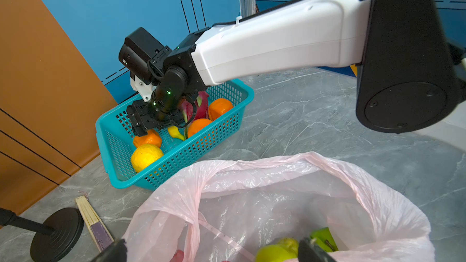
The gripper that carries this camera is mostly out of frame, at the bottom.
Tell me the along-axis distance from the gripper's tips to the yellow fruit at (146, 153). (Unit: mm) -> 295 millimeters
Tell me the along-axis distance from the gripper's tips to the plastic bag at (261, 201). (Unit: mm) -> 208 millimeters
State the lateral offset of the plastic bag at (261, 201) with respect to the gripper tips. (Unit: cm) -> right 10.1 centimeters
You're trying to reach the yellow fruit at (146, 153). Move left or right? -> left
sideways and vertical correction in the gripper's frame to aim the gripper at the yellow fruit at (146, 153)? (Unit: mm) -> left 147 millimeters, then down 101 millimeters
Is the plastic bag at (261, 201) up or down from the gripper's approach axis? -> down
